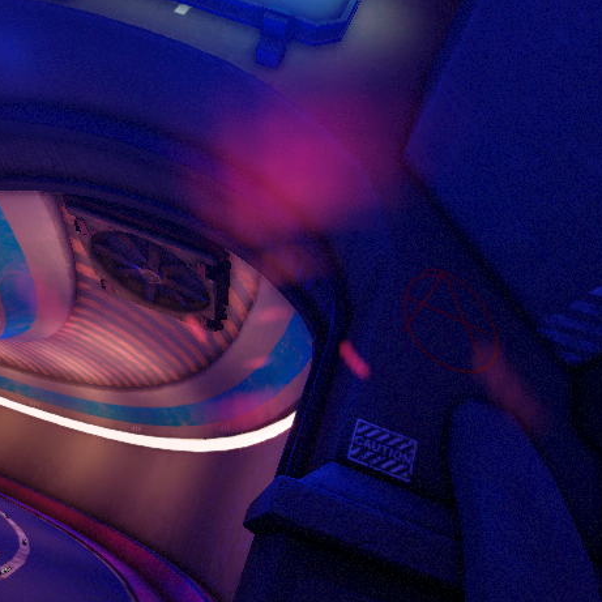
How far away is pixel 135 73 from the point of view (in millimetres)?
10521

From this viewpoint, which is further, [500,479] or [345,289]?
[345,289]

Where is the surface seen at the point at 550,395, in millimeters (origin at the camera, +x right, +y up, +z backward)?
(3809, -1491, -6699)

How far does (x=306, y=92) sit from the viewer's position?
945 centimetres

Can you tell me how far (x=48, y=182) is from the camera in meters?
12.8

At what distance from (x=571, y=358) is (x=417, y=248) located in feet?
9.70

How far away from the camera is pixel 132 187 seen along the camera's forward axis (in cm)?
1306

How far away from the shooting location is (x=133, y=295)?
17990mm

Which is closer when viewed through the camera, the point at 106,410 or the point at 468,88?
the point at 468,88

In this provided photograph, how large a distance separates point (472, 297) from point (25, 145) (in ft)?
41.4

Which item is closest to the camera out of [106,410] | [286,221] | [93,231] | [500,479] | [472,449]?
[500,479]

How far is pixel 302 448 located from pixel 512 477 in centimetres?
409

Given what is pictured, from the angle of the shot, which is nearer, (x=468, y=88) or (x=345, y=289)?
(x=468, y=88)

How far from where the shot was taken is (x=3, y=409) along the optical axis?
1652 inches

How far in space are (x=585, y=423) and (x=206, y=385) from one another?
67.6 ft

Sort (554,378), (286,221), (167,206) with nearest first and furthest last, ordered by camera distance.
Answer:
(554,378), (286,221), (167,206)

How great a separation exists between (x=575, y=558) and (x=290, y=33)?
10161 mm

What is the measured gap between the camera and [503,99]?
21.9ft

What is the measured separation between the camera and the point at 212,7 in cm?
958

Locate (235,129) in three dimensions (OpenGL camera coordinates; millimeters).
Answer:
(-1669, 4171, -10728)

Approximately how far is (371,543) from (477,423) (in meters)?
2.29

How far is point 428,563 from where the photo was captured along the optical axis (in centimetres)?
446

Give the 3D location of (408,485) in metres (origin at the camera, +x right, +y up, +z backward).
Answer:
(1.43, -2.50, -5.56)
